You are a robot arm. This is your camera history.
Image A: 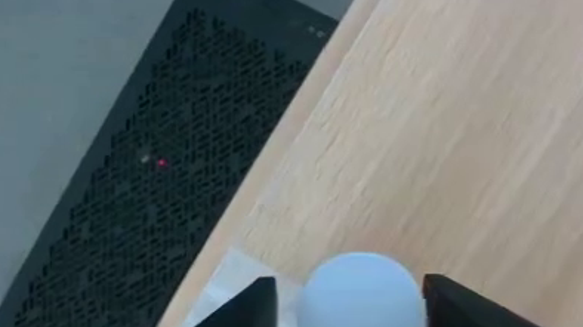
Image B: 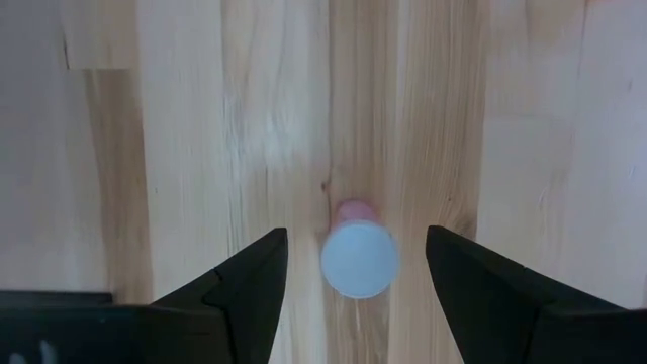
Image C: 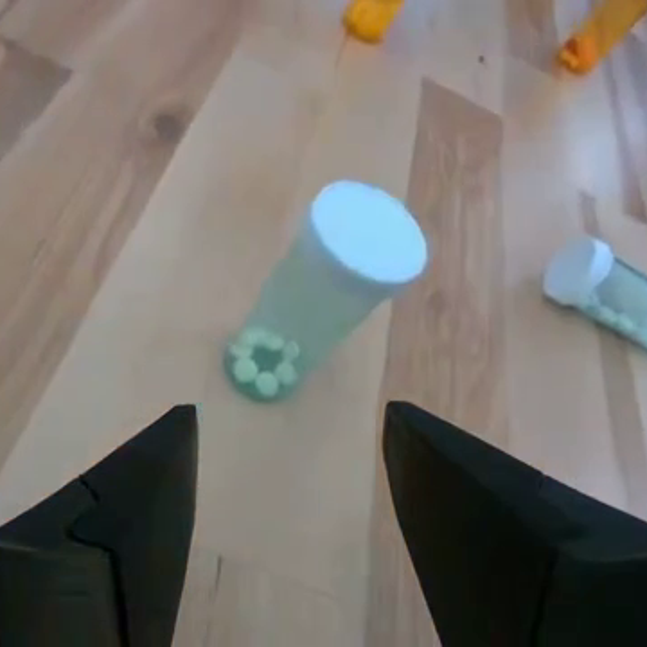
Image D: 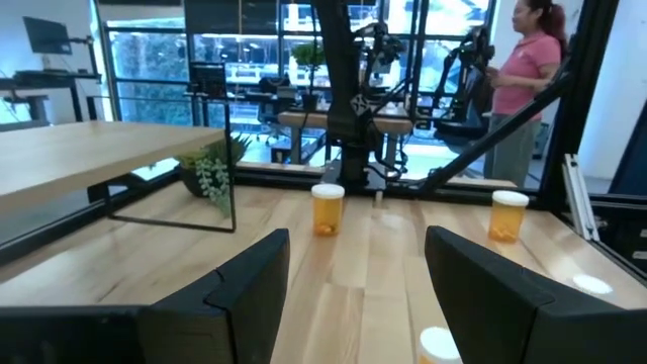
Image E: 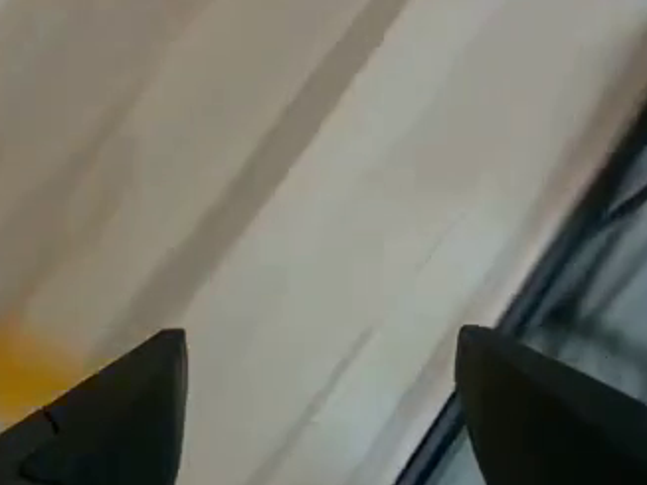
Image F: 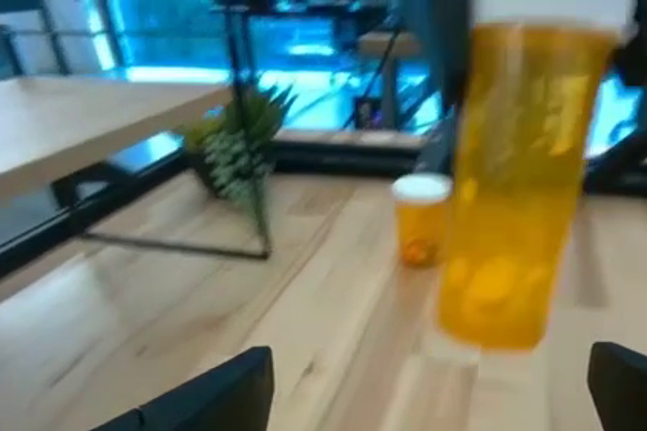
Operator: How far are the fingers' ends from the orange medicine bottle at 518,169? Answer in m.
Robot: 0.047 meters
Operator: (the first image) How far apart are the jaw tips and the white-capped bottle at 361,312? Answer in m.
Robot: 0.016 meters
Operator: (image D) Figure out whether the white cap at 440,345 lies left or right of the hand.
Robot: Right
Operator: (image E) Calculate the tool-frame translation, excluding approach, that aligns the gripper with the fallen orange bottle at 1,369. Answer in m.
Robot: 0.094 meters left, 0.051 meters down
